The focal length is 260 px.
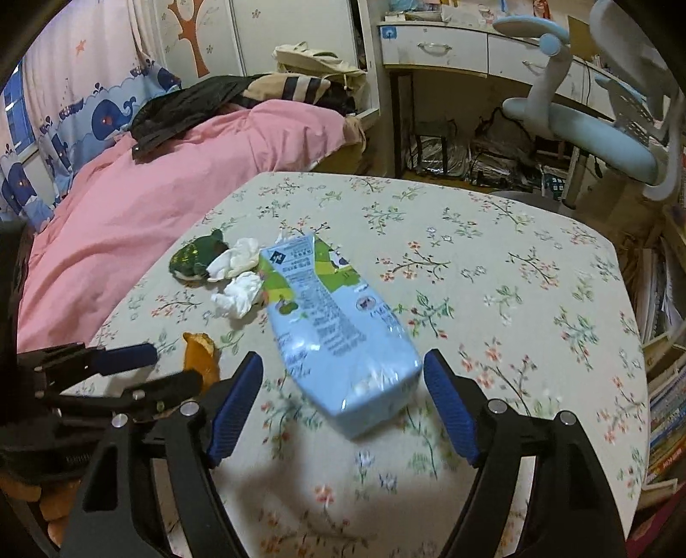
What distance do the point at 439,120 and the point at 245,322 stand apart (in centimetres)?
158.0

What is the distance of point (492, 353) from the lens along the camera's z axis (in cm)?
14.7

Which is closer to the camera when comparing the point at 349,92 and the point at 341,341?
the point at 341,341

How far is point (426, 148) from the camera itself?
114.3cm

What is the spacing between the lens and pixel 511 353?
5.69 inches

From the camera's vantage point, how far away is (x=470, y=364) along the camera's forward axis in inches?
5.74

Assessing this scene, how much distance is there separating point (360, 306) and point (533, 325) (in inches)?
5.24

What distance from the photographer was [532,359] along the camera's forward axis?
0.138 meters

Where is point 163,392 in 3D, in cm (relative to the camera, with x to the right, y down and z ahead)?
(-8.7, 5.1, 10.0)

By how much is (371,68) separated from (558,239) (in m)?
0.957

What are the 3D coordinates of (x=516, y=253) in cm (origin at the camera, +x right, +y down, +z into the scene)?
(16.0, -3.3, 20.3)

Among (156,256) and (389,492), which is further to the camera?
(156,256)

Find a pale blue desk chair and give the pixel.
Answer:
(600,142)

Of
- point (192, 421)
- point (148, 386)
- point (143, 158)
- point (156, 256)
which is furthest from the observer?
point (143, 158)

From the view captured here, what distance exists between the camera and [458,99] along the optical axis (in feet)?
3.575

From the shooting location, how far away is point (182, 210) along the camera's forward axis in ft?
1.028

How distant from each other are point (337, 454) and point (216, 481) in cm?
7.5

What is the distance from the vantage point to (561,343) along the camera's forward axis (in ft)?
0.456
